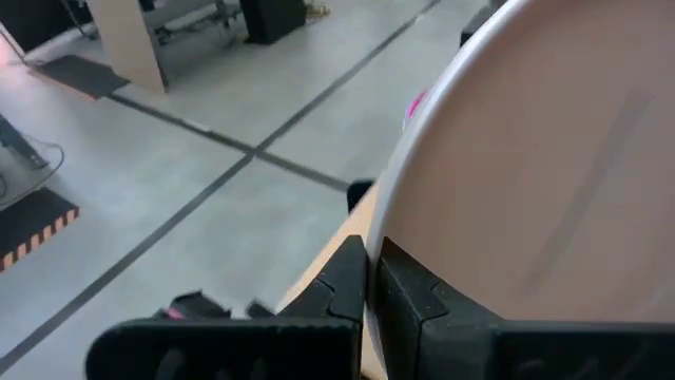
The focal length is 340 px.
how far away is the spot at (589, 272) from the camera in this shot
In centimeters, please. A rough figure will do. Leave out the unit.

14

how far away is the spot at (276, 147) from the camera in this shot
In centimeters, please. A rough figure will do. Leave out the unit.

218

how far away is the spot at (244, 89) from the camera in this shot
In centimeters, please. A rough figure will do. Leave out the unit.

282

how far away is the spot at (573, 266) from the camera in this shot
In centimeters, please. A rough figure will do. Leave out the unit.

13

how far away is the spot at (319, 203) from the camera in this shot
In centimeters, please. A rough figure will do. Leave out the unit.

177

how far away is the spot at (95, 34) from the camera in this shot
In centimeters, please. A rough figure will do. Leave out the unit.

433

